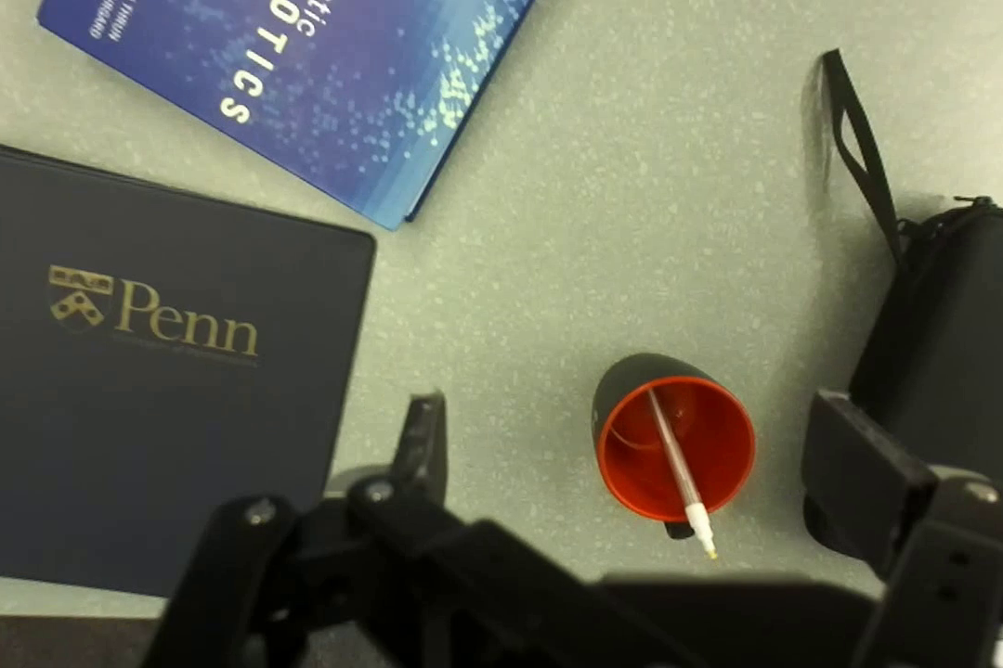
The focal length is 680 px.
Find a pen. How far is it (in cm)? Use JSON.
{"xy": [680, 460], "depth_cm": 40.9}
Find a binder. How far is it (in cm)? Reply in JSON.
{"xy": [145, 435], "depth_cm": 46.1}
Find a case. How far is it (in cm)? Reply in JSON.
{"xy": [981, 342], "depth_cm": 40.6}
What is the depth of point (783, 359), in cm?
46.4
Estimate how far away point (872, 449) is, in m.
0.132
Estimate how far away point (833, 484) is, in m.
0.147
